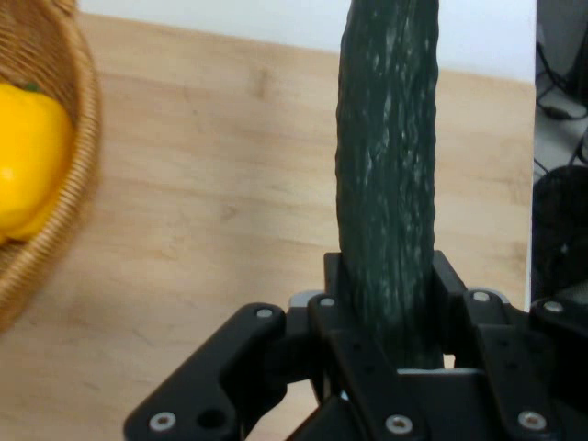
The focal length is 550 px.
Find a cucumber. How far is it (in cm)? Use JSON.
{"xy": [390, 184], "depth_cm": 17.0}
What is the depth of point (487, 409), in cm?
10.7
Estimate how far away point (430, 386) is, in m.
0.115
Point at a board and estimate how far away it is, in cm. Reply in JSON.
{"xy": [211, 231], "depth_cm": 35.1}
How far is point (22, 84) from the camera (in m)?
0.379
